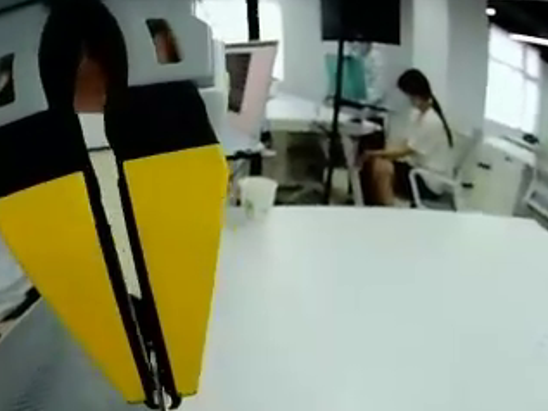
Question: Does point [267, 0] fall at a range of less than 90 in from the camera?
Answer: No

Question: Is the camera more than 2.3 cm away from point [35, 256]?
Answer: Yes

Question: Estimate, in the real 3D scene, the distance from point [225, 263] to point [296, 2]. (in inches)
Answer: Roughly 177.8 in

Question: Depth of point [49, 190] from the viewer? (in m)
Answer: Roughly 0.063 m

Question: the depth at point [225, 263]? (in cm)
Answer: Roughly 56.1 cm

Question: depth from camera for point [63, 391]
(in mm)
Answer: Roughly 212 mm

